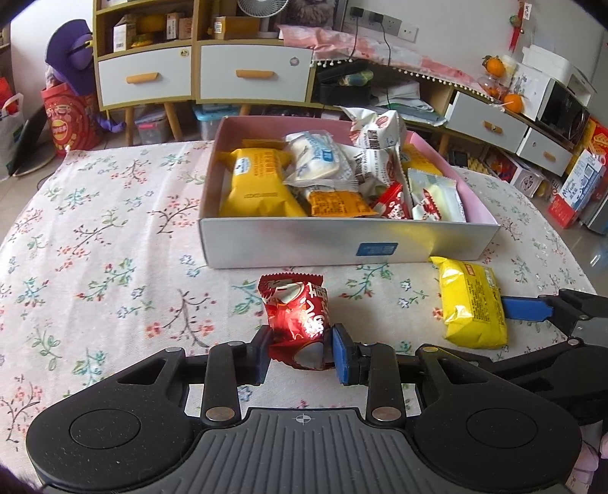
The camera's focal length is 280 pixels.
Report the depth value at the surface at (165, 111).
The camera is 85.8 cm from the surface at (165, 111).

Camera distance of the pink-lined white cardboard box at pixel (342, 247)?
The depth is 20.1 cm.

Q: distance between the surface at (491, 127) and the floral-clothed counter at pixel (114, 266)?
132.0 cm

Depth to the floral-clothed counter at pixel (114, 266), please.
Its depth is about 18.8 cm.

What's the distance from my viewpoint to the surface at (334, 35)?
I'd estimate 73.2 cm.

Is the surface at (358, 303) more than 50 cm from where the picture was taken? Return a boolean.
False

